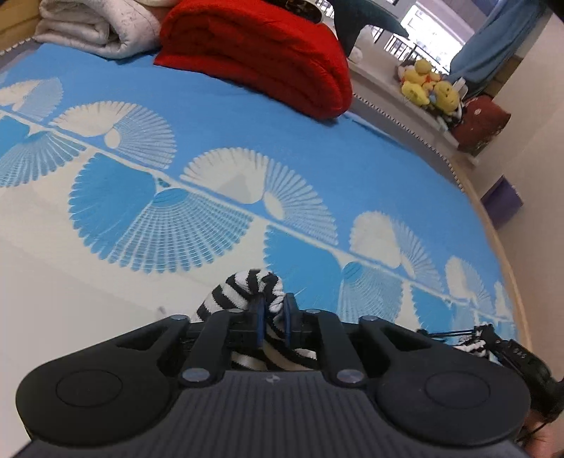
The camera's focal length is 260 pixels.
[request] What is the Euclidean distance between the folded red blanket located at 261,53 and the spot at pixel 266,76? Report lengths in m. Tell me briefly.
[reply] It comes to 0.076 metres.
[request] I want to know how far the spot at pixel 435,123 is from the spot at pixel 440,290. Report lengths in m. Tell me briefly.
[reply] They're about 1.014 metres apart.
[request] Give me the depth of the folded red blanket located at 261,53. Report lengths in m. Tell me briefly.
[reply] It's 0.543 metres away.
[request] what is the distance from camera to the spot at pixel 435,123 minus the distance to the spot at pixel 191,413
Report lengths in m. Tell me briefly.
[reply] The spot at pixel 435,123 is farther by 1.027 metres.
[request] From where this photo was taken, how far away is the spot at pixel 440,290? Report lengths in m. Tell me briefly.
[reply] The depth is 0.487 metres.
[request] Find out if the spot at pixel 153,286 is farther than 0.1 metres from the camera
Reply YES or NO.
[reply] YES
